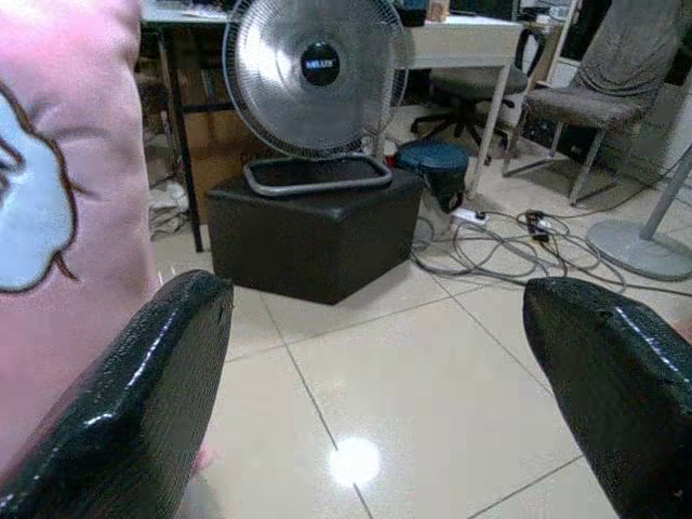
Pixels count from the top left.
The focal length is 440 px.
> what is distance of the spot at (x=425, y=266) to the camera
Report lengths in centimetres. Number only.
136.8
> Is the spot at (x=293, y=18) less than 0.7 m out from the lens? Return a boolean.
False
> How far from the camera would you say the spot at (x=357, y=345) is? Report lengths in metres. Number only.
1.096
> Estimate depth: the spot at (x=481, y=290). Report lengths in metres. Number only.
1.292
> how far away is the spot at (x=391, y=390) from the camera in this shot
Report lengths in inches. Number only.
39.2
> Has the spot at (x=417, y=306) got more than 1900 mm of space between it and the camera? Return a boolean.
False
